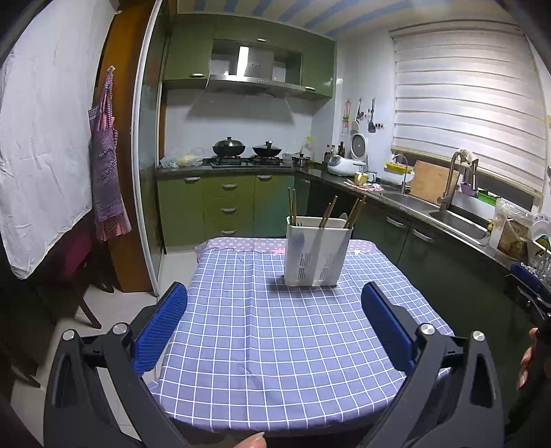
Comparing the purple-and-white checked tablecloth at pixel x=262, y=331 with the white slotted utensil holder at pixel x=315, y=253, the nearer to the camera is the purple-and-white checked tablecloth.
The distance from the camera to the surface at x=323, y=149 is 226.6cm.
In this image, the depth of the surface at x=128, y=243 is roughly 117.4cm.
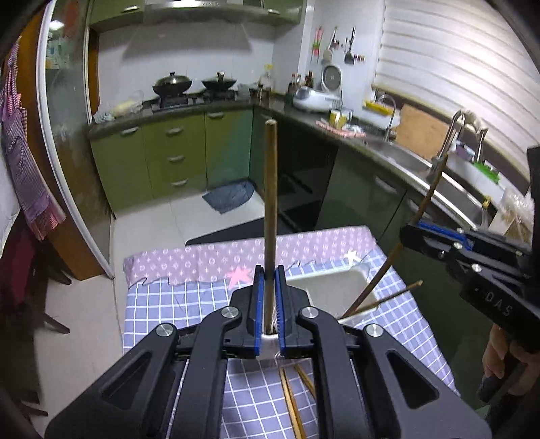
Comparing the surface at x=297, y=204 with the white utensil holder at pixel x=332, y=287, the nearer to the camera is the white utensil holder at pixel x=332, y=287.
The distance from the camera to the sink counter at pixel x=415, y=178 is 68.8cm.
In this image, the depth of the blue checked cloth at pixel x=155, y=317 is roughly 30.5cm.
